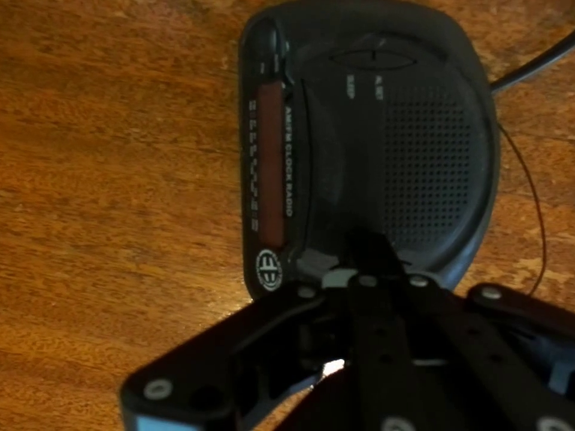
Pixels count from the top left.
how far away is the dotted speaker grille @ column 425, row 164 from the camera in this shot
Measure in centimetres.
17.2 centimetres
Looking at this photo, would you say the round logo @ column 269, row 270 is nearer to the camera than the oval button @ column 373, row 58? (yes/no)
no
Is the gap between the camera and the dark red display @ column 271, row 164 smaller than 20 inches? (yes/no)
yes
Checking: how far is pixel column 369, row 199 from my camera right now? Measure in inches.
6.8 inches
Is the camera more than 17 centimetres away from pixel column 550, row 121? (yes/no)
yes
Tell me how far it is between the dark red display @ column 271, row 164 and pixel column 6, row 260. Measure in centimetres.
15.0 centimetres
